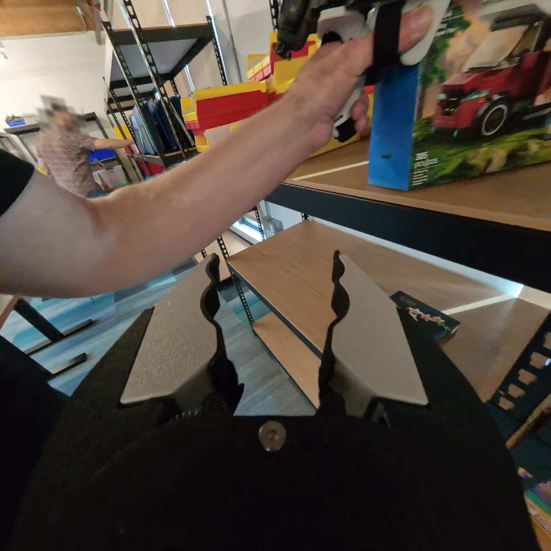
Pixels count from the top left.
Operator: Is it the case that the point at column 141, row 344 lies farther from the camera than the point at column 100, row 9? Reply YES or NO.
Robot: NO
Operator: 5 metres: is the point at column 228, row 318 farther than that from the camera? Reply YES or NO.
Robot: NO
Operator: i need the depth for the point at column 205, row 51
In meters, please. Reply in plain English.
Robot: Roughly 1.7 metres.
